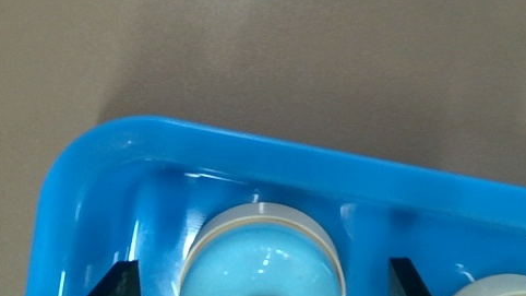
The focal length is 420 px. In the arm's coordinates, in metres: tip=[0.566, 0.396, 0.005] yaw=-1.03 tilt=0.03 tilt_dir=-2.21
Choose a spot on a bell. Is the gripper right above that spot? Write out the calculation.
Bell: pixel (259, 288)
Spot straight below the gripper: (263, 267)
Offset right in the image ≈ 0.000 m
Offset up in the image ≈ 0.007 m (measured in the arm's xy plane; from this camera angle, the point appears below the landing spot)
Image right, in the arm's axes = (cos(yaw), sin(yaw)) = (cos(-1.03), sin(-1.03)) = (0.515, -0.857)
Image up, in the arm's axes = (-sin(yaw), cos(yaw)) = (0.857, 0.515)
Move = offset right · image right + offset up · image up = 0.000 · (0.515, -0.857) + 0.007 · (0.857, 0.515) = (0.006, 0.004) m
Goal = tip + move = (0.566, 0.396) + (0.006, 0.004) = (0.572, 0.400) m
Distance to move = √(0.006² + 0.004²) = 0.007 m
Lined up (within 0.02 m)? 0.007 < 0.02, so yes
